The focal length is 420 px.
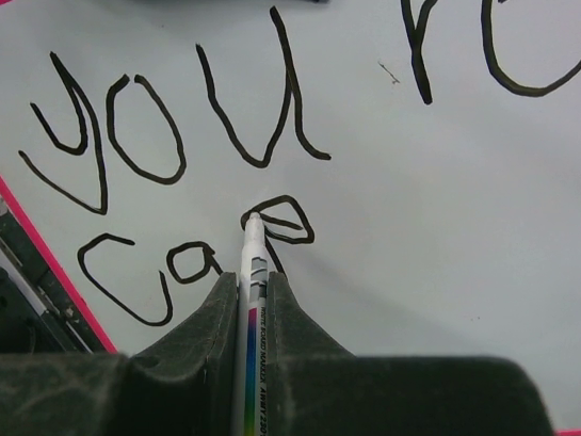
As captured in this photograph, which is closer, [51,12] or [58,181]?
[51,12]

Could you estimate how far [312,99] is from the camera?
16.1 cm

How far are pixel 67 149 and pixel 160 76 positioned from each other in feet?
0.18

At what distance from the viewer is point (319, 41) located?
151 mm

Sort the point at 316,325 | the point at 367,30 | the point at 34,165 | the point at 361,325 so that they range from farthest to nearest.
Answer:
the point at 361,325 > the point at 34,165 > the point at 367,30 > the point at 316,325

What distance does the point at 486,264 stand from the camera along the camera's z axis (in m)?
0.19

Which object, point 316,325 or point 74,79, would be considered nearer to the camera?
point 316,325

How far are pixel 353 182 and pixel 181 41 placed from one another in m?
0.09

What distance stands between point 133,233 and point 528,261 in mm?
182

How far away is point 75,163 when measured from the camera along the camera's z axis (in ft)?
0.59

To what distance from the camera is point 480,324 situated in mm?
209

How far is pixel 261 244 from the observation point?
6.47 inches

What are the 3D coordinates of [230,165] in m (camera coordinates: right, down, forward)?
(-0.025, -0.022, 0.177)

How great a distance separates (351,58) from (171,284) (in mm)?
136

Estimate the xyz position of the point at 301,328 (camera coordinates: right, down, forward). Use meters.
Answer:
(0.002, 0.026, 0.098)

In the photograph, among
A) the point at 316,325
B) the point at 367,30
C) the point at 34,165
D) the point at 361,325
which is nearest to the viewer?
the point at 316,325

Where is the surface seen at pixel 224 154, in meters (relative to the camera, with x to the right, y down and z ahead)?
(-0.028, -0.027, 0.174)

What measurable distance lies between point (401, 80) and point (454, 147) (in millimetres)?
35

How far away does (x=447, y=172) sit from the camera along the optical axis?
17.2cm

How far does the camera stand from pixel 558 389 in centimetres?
22.8

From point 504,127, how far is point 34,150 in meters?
0.19

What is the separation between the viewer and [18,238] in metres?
0.48
